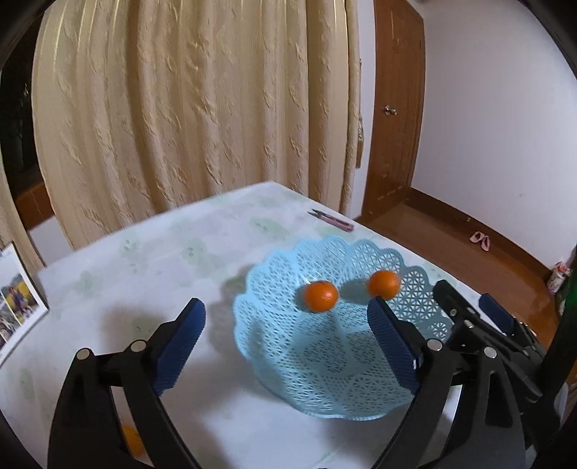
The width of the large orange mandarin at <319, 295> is 1.6 inches.
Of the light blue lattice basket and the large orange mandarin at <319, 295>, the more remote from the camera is the large orange mandarin.
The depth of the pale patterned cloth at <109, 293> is 10.0 inches.
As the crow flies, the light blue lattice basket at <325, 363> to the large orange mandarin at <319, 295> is 2.9 inches.
